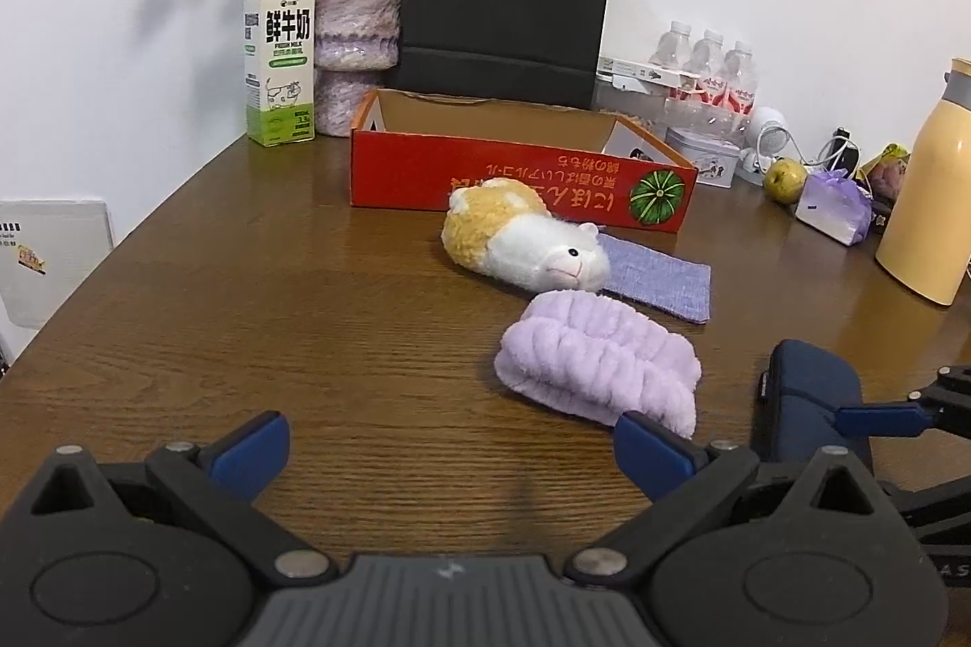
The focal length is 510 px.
In physical terms, which is narrower: the black paper bag located at 506,3 or the lilac fleece towel located at 581,354?
A) the black paper bag
B) the lilac fleece towel

B

Camera-relative depth: does the red cardboard box located at 419,148 move closer or farther to get to the lilac fleece towel located at 581,354?
A) farther
B) closer

B

Which direction in the image, down or up, should the purple woven cloth located at 650,277 be moved toward the black paper bag located at 506,3?
A) up
B) down

A

Relative to the red cardboard box located at 419,148, tell me if the lilac fleece towel located at 581,354 is right or left in the image.
A) left
B) right

B

Along the camera's axes, how far is it from the black paper bag located at 506,3 to the red cardboard box located at 419,148 in each of left/right, up/down and forward/back?
A) 94 mm to the right, 237 mm down, 146 mm back
B) 94 mm to the right, 237 mm up, 146 mm back
C) 94 mm to the left, 237 mm down, 146 mm back
D) 94 mm to the left, 237 mm up, 146 mm back

C

To put the red cardboard box located at 419,148 where the purple woven cloth located at 650,277 is, should it go right or left in the photo?
A) right
B) left

A

